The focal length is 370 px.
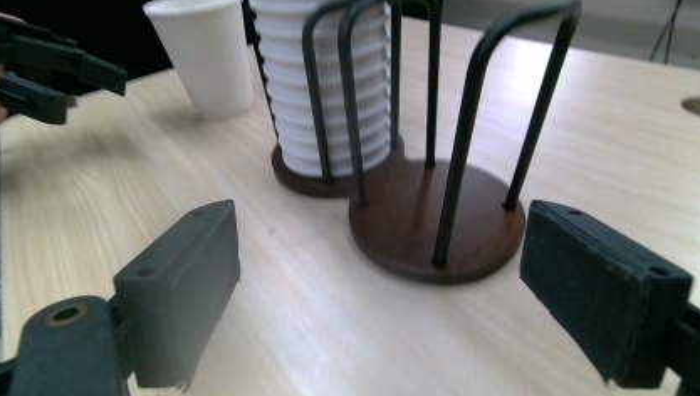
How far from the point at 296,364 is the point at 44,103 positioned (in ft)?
0.799

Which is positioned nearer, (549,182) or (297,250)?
(297,250)

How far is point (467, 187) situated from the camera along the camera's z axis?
0.241 m

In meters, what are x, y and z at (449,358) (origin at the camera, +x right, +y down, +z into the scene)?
(0.045, 0.073, 0.166)

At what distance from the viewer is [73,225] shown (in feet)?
0.872

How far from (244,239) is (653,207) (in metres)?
0.263

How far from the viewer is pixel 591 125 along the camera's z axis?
312 millimetres

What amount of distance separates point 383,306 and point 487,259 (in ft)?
0.198

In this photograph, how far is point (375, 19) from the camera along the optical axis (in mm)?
212

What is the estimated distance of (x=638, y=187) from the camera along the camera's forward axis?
0.808 ft

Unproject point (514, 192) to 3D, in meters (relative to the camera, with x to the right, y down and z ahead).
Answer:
(0.097, -0.004, 0.214)

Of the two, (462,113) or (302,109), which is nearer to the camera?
(462,113)

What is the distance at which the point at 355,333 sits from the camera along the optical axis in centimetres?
18.0

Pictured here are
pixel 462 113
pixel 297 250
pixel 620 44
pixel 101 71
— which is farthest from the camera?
pixel 620 44

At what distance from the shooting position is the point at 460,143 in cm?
14.8

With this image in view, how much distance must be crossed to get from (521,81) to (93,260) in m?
0.421

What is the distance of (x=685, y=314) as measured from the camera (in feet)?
0.212

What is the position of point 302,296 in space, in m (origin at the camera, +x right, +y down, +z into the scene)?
(-0.026, 0.054, 0.200)

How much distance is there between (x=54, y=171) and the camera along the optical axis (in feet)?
1.073

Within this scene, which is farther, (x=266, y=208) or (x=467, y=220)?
(x=266, y=208)

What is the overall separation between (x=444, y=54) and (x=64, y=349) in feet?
1.651

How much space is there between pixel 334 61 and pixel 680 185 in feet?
0.803

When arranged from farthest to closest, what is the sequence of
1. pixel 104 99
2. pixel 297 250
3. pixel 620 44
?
pixel 620 44 → pixel 104 99 → pixel 297 250
